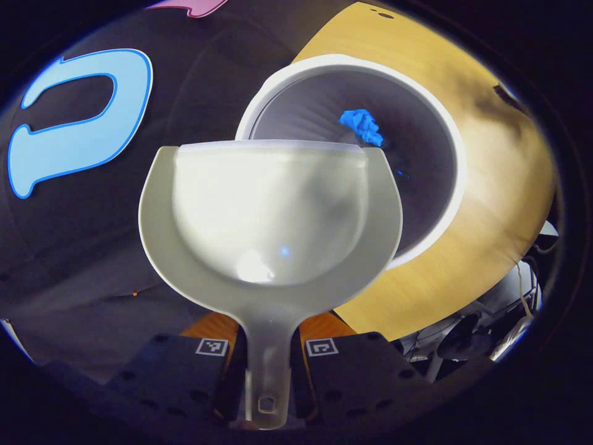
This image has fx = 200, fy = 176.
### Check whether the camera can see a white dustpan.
Yes

